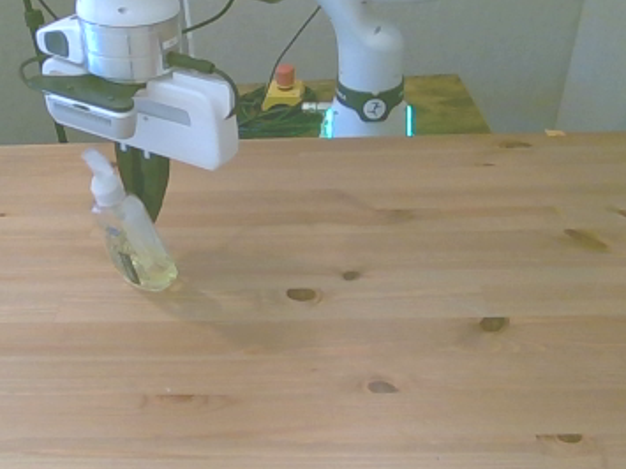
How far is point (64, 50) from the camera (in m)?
0.60
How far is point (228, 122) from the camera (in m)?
0.60
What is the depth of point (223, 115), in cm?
59.1
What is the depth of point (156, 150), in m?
0.64
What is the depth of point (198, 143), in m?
0.60
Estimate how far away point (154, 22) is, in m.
0.57
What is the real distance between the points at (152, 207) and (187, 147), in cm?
10.8
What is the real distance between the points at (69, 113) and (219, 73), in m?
0.18
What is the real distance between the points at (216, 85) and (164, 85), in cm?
4.5
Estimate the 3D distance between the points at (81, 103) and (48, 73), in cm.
4.1
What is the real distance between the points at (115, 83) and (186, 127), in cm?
7.2
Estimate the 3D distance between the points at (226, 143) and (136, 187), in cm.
12.9
